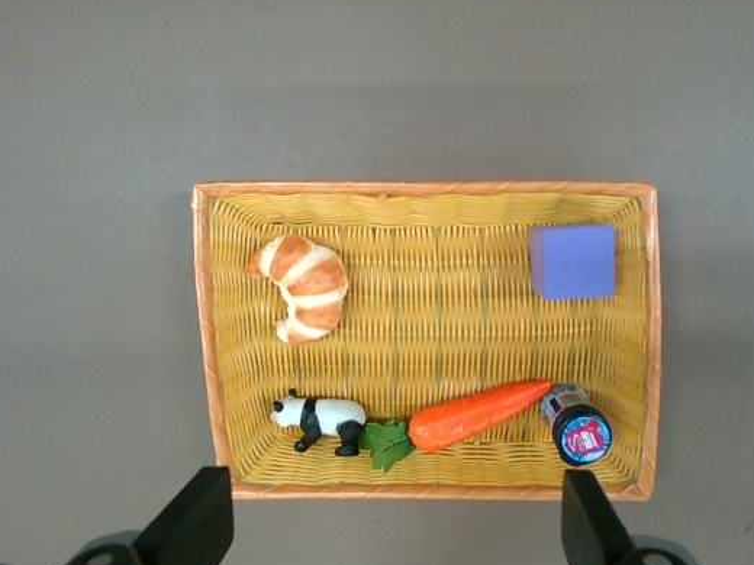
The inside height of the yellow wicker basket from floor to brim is 6.3 centimeters.
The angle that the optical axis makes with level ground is 81°.
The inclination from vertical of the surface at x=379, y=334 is 89°.
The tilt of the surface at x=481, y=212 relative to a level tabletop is 63°.
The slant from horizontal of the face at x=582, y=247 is 1°.
